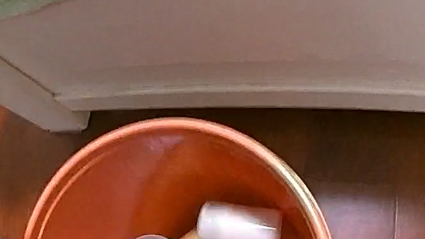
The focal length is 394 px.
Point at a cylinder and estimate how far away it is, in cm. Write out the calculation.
Pixel: (239, 228)
Endpoints: (197, 225), (280, 234)
Size in pixels = √((280 - 197)² + (234 - 225)²) = 83 px
Actual size ≈ 8.5 cm
Depth = focal length × actual size / size in pixels = 394 × 8.5 / 83 = 40.3 cm
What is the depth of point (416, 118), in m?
0.501
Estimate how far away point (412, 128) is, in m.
0.500
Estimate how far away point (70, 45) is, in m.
0.373
